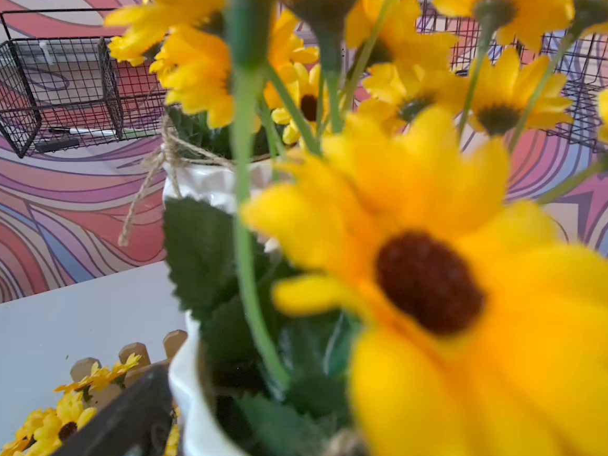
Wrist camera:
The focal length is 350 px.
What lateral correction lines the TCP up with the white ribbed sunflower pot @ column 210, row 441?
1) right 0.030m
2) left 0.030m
2
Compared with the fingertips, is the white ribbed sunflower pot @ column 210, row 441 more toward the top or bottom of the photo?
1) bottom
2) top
1
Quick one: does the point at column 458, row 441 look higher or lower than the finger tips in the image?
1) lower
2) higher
1
